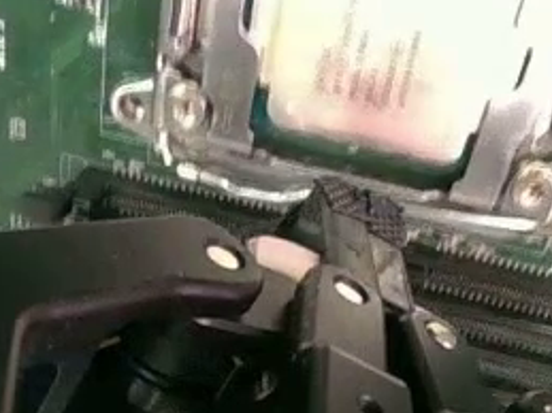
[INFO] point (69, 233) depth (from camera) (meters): 0.10
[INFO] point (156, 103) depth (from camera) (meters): 0.17
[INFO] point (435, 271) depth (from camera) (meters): 0.18
